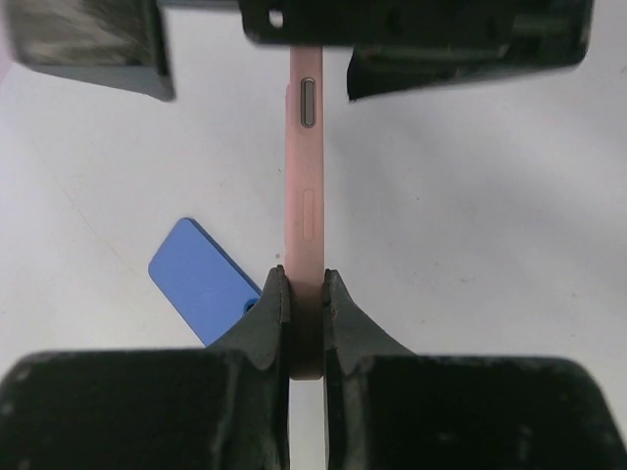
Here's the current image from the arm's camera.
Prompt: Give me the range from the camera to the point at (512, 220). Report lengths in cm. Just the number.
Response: 25.3

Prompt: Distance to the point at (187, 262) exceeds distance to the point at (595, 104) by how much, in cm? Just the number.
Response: 10.5

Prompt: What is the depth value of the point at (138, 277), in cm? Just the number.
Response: 37.7

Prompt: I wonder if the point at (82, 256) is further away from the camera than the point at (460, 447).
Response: Yes

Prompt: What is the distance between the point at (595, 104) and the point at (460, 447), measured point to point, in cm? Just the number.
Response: 28.6

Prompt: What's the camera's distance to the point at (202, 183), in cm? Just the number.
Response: 35.6

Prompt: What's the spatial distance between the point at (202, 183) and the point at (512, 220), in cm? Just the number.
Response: 26.1

